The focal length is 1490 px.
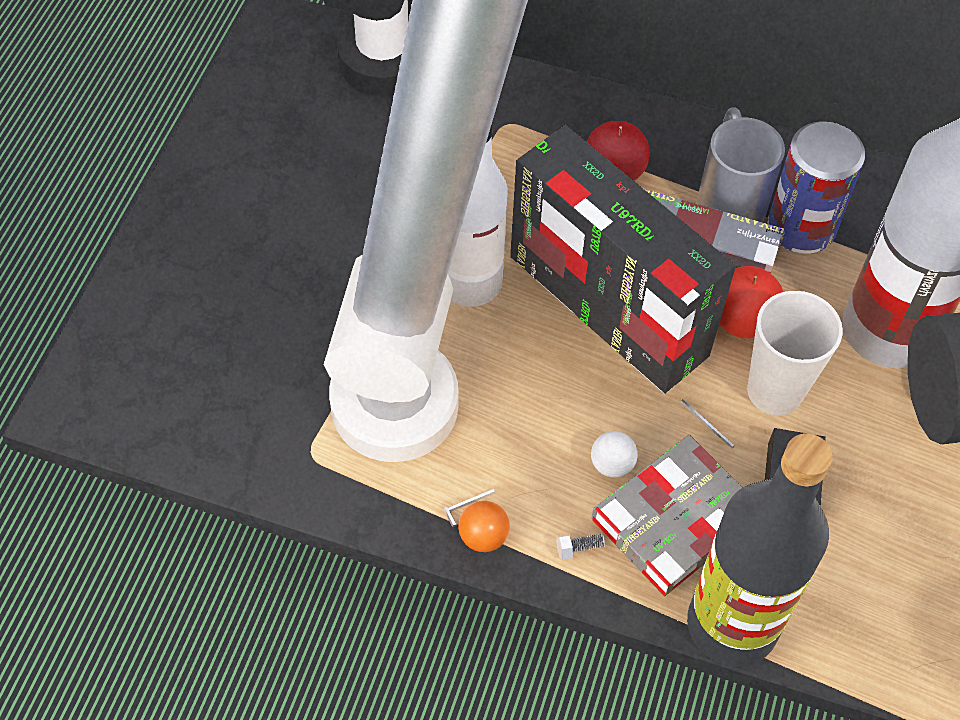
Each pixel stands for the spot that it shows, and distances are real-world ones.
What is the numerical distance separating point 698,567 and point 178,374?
0.489m

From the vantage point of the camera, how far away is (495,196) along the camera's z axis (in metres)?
1.256

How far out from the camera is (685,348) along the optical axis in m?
1.284

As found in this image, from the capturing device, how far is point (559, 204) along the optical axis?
127.0 cm

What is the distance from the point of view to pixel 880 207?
56.94 inches

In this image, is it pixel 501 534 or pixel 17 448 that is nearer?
pixel 501 534

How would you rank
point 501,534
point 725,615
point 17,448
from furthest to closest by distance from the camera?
point 17,448, point 501,534, point 725,615

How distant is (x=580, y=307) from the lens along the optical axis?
1.358 meters

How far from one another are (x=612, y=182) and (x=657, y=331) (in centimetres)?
13.3

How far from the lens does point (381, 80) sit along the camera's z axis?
148.3cm

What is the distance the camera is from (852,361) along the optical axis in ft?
4.446

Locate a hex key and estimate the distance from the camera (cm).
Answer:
[463, 504], 127.1 cm

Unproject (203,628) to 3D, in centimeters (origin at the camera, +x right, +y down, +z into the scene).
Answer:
(-35.4, 34.4, 191.1)

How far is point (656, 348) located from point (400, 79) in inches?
17.73

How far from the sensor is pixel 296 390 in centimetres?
133.0

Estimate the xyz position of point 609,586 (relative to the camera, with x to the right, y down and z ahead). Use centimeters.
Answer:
(10.8, 18.8, 123.9)

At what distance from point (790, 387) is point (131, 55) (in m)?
1.496

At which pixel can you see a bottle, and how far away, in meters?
(762, 558), 1.039 meters

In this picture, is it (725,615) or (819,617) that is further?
(819,617)
